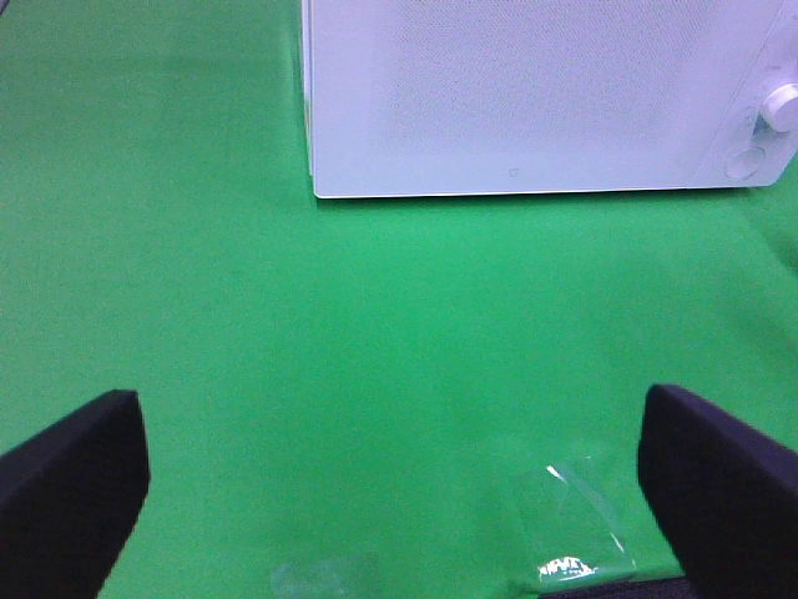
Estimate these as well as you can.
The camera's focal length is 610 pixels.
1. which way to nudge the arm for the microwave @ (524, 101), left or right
right
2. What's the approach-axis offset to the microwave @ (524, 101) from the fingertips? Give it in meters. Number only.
0.399
